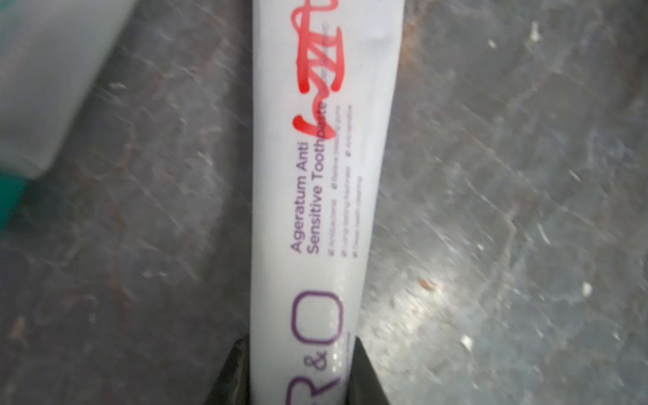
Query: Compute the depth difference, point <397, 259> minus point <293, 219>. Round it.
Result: Approximately 4 cm.
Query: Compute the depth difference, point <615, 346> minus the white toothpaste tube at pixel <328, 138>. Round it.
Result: Approximately 5 cm.
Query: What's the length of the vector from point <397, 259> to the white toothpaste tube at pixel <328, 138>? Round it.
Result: Looks like 5 cm.
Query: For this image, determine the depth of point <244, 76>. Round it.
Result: The depth is 10 cm.
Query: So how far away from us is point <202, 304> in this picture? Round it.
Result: 9 cm.
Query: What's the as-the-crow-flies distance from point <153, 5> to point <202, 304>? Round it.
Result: Looks like 9 cm.
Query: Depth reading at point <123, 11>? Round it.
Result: Somewhere near 9 cm.
